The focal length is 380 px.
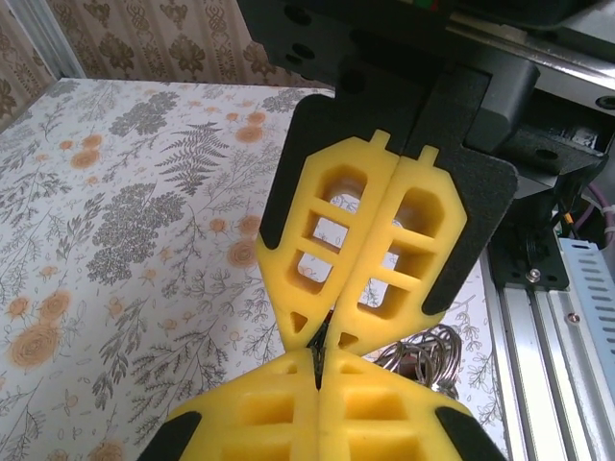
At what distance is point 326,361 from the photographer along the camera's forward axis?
0.082m

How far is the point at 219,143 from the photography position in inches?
21.43

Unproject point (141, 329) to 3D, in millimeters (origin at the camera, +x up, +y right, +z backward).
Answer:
(-97, -166, -366)

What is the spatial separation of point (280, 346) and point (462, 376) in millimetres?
165

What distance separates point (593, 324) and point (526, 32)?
0.370m

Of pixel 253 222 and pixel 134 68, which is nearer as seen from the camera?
pixel 253 222

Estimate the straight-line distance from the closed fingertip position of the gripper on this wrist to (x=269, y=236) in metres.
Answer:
0.035

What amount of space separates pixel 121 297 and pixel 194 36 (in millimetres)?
485

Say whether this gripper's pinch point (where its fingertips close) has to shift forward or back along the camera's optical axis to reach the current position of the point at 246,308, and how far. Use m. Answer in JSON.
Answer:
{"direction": "forward", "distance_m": 0.282}

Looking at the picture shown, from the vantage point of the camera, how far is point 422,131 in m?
0.083

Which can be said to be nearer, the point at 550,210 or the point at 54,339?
the point at 54,339

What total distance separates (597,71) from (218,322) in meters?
0.347

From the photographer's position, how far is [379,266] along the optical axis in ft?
0.304

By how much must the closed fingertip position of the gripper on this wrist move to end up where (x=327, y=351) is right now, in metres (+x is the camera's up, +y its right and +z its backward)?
(0.006, 0.002, 0.006)

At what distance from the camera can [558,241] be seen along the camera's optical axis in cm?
41.2

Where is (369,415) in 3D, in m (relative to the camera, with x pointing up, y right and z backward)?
(-0.036, 0.011, -0.072)

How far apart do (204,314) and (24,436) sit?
0.561ft

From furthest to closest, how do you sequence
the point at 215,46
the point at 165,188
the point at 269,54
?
the point at 215,46 > the point at 165,188 > the point at 269,54

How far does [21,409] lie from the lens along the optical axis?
323 mm

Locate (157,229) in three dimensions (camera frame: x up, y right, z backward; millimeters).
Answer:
(2, -184, -446)

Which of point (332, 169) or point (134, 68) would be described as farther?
point (134, 68)

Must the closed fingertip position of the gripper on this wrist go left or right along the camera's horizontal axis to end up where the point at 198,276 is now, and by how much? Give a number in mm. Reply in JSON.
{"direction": "left", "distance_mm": 123}

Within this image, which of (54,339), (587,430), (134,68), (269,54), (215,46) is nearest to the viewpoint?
(269,54)

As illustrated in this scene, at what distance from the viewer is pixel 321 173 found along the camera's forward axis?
0.296 feet

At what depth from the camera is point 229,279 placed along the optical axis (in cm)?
39.8

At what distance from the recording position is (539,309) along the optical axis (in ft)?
1.189

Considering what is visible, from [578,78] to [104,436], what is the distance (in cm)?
38.1
